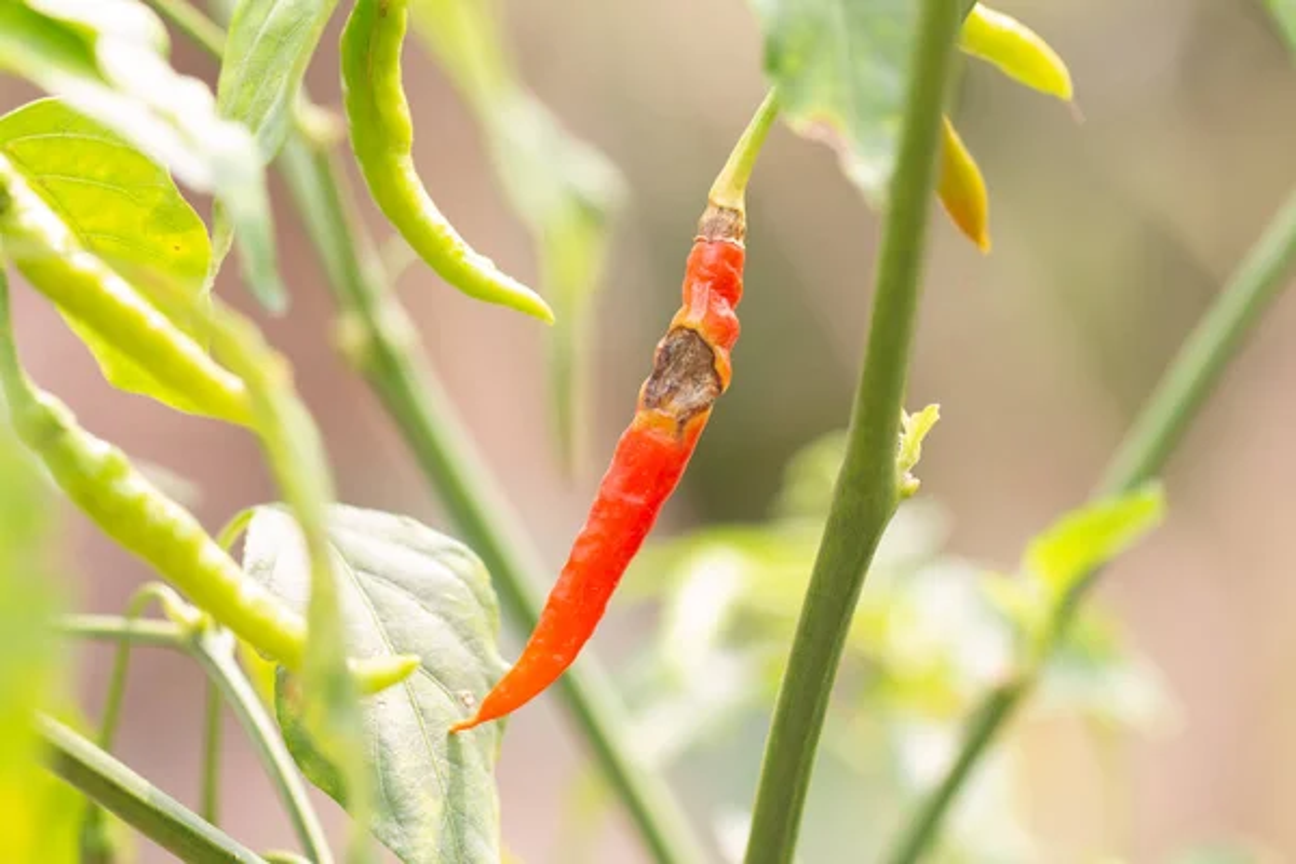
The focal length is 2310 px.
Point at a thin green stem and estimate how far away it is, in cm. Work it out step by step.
Pixel: (124, 666)
Edge pixels: (100, 746), (150, 584)
Size in the image = sqrt((150 - 100)^2 + (746 - 584)^2) = 170 px
Actual size: about 2.2 cm
Depth = focal length * actual size / size in the image = 2310 * 2.2 / 170 = 29.9 cm
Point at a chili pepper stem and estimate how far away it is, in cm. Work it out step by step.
Pixel: (744, 158)
Edge pixels: (720, 206), (776, 91)
Size in the image = sqrt((776 - 720)^2 + (206 - 91)^2) = 128 px
Actual size: about 1.5 cm
Depth = focal length * actual size / size in the image = 2310 * 1.5 / 128 = 27.1 cm
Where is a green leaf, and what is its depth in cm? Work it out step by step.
Pixel: (1091, 536)
Edge pixels: (1031, 573), (1163, 495)
Size in the image = sqrt((1163 - 1031)^2 + (573 - 495)^2) = 153 px
Actual size: about 2.5 cm
Depth = focal length * actual size / size in the image = 2310 * 2.5 / 153 = 37.7 cm
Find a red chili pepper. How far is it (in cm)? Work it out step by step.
Pixel: (649, 439)
Edge pixels: (502, 716), (774, 98)
Size in the image = sqrt((774 - 502)^2 + (716 - 98)^2) = 675 px
Actual size: about 7.7 cm
Depth = focal length * actual size / size in the image = 2310 * 7.7 / 675 = 26.4 cm
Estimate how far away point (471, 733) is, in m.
0.275
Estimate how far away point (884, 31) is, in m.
0.325
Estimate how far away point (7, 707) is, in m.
0.189
